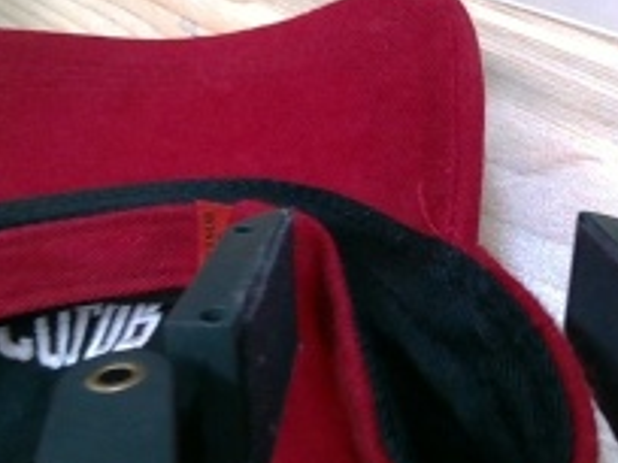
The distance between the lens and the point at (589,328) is 9.0 cm.
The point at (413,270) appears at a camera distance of 9.6 cm.
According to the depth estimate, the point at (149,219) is 14.6 cm from the camera.
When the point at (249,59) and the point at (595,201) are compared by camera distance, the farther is the point at (249,59).
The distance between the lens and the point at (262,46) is 19.7 cm.
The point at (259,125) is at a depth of 18.3 cm.
